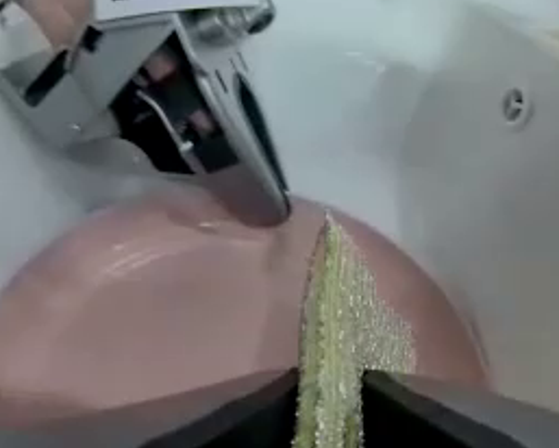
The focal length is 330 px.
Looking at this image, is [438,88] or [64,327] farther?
[438,88]

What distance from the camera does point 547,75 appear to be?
4.39 inches

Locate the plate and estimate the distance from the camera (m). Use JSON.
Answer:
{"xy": [101, 322], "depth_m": 0.175}

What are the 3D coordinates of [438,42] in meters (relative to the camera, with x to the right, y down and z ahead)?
(0.122, -0.146, 0.219)

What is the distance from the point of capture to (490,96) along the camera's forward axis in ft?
0.504

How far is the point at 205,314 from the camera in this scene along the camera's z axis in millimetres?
185

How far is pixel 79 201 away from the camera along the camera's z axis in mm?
219

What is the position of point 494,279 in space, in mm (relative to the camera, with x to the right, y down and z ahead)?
(100, 28, 133)

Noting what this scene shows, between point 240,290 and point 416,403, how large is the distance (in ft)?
0.434

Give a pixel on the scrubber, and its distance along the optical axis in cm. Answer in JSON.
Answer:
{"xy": [327, 409], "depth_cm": 8.6}

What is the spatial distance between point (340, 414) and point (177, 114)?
0.481 ft

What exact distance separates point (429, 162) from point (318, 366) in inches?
6.97

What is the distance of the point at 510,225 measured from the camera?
128 millimetres

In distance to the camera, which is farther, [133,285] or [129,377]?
[133,285]

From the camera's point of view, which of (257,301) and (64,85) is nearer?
(64,85)

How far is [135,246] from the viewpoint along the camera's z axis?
0.199 m

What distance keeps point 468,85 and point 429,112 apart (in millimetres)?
46

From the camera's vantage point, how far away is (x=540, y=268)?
106 mm

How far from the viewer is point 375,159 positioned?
256 mm
